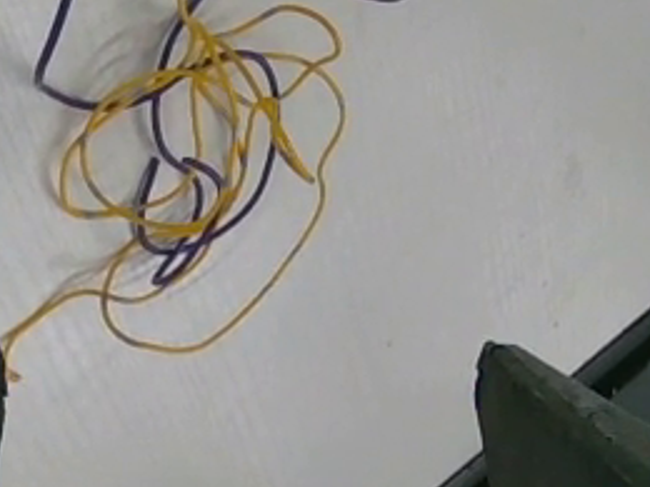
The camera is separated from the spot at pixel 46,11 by 8.1 in.
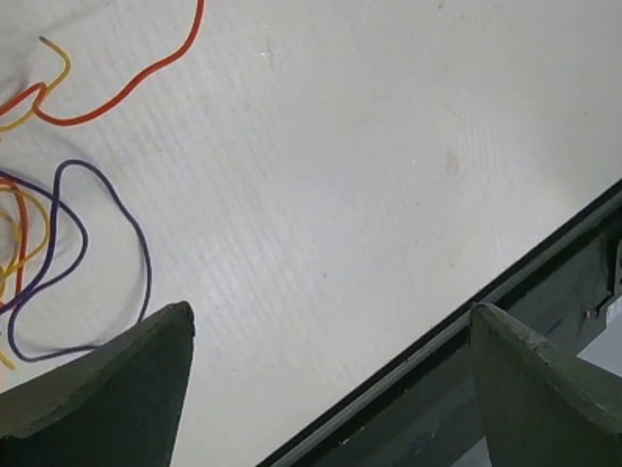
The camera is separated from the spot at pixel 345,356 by 14.5 in.
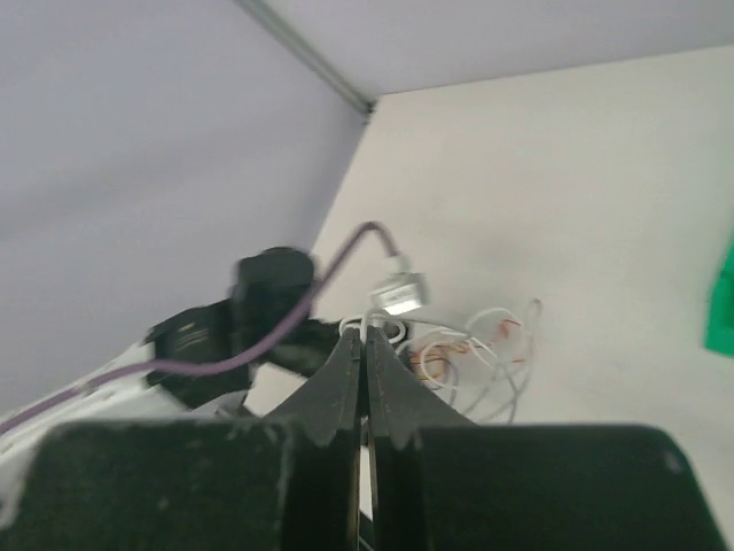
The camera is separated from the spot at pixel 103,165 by 28.0 in.
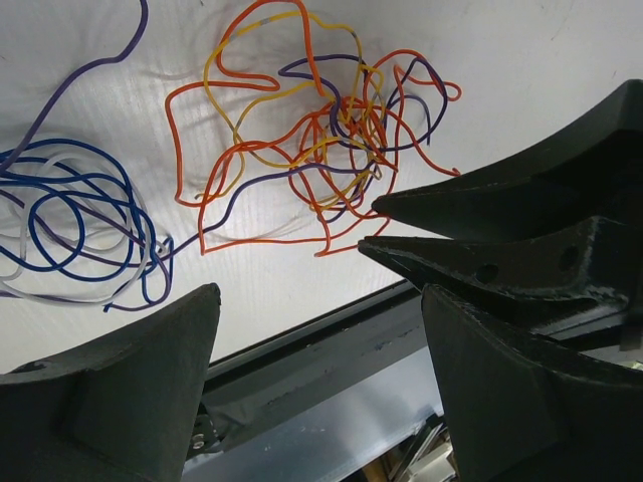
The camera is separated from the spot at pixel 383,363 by 18.5 in.
